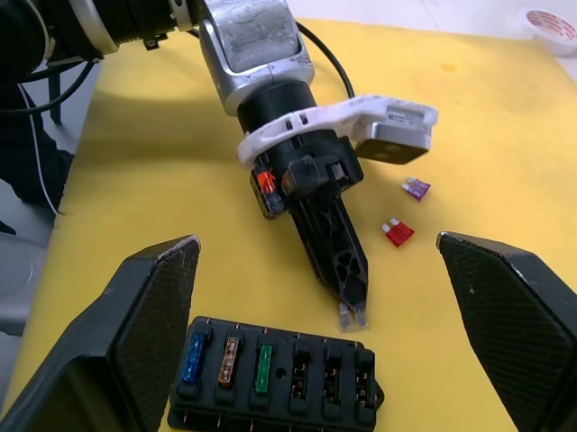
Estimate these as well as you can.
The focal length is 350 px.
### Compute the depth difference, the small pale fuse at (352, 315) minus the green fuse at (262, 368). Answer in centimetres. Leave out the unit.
5.2

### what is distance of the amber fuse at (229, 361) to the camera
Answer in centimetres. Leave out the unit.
15.5

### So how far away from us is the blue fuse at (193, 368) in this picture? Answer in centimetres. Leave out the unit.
15.3

